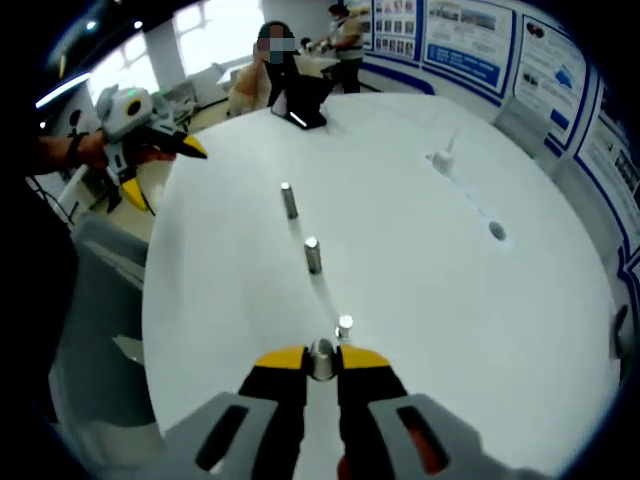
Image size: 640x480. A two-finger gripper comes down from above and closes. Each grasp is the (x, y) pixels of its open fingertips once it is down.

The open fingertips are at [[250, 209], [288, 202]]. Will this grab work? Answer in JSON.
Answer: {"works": false, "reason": "finger_hits_object"}

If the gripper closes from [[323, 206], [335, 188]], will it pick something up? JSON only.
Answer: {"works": false, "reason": "misses"}

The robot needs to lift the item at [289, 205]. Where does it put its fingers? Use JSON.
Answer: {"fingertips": [[275, 194], [305, 213]]}

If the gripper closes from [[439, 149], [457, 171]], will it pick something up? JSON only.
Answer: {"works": true}

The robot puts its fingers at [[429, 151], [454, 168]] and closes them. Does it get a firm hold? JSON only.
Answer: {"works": true}

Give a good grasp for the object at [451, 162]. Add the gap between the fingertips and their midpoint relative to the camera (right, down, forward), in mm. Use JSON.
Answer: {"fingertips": [[429, 152], [457, 166]], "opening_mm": 62, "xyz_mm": [232, -172, 331]}

